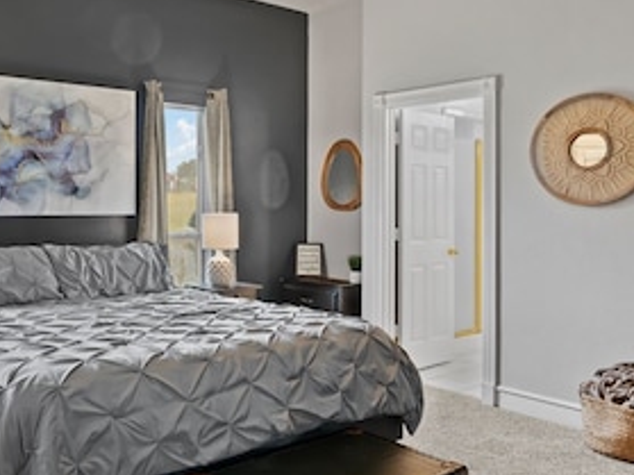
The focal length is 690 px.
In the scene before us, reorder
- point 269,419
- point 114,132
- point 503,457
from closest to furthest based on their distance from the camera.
point 269,419, point 503,457, point 114,132

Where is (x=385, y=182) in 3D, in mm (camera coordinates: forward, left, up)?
(5775, -499, 449)

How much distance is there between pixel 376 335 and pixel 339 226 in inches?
121

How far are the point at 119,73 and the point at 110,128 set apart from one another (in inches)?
18.5

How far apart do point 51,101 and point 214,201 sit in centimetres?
168

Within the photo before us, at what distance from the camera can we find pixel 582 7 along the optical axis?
15.2 ft

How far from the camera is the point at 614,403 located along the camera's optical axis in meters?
4.22

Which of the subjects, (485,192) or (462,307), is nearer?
(485,192)

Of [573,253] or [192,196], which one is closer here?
[573,253]

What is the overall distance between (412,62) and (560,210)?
1558 millimetres

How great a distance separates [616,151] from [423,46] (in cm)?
159

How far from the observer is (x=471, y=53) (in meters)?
5.13

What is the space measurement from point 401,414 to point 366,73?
318 centimetres

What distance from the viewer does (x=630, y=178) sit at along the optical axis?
176 inches

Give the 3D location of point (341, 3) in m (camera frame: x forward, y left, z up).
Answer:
(6.39, -0.19, 2.15)

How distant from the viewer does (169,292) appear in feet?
14.9

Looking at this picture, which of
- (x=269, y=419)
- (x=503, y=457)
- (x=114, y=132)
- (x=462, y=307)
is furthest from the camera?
(x=462, y=307)

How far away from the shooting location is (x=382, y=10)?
5.64m

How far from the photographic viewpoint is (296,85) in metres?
6.59

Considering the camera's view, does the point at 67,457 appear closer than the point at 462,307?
Yes

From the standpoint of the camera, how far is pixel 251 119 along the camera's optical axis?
6199mm

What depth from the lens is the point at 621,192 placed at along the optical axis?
449 centimetres

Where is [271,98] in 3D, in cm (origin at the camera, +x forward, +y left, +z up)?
(637, 45, 129)
